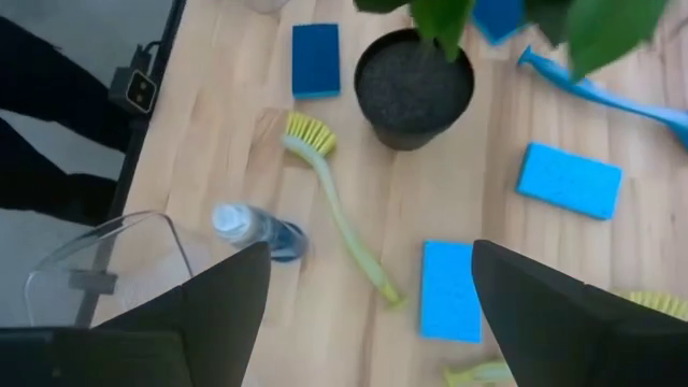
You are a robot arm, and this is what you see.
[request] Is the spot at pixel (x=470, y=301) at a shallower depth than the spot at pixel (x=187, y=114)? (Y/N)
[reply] Y.
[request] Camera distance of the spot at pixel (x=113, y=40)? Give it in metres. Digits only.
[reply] 1.518
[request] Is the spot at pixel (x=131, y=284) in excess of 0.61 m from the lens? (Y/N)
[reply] N.
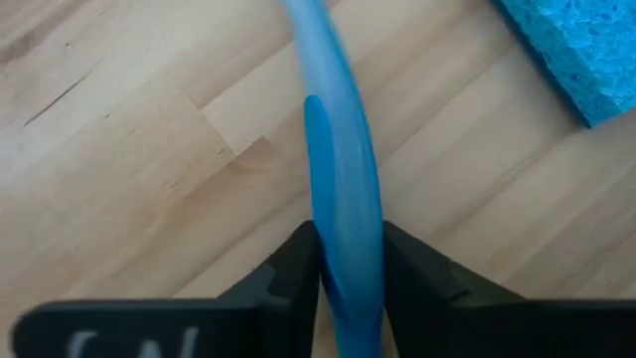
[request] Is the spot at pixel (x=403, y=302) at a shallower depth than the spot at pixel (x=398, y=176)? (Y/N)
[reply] Y.
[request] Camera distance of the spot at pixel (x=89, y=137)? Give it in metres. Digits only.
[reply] 0.114
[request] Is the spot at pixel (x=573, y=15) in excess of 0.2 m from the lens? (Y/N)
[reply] N.
